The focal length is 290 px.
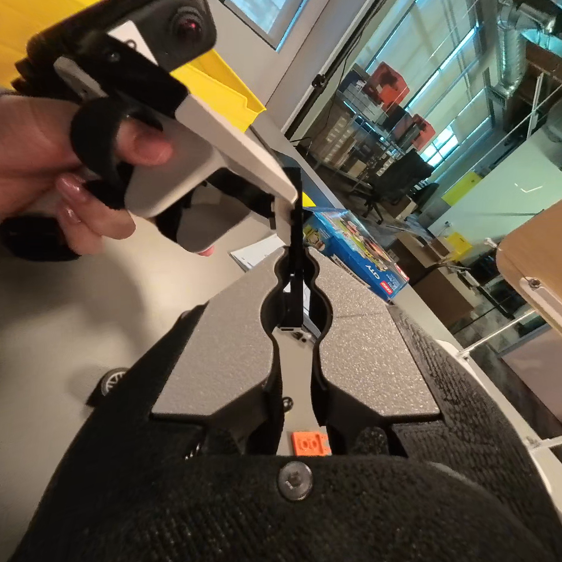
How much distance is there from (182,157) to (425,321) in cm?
51.0

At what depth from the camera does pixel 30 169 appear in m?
0.156

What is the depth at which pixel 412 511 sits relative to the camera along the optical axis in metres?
0.046

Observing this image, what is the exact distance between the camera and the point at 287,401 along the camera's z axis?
0.675 feet

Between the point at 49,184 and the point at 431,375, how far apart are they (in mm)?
206

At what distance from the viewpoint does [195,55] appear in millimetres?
211

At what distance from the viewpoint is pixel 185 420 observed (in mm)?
66

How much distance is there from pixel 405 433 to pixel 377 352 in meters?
0.022

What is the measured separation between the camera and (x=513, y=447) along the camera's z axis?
0.056 m

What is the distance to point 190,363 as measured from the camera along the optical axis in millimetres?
78

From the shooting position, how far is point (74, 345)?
6.54 inches

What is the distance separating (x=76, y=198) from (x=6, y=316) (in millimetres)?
69

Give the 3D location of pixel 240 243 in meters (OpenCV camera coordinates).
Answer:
(-0.042, -0.042, 0.329)

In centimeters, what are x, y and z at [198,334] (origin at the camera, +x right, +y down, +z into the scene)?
(-2.3, 1.6, 8.7)

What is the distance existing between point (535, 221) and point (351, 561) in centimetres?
49.2

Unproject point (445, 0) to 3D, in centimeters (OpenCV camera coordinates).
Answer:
(213.1, -360.7, 360.7)

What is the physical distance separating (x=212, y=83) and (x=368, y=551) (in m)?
0.367

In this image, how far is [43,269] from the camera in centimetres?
18.4
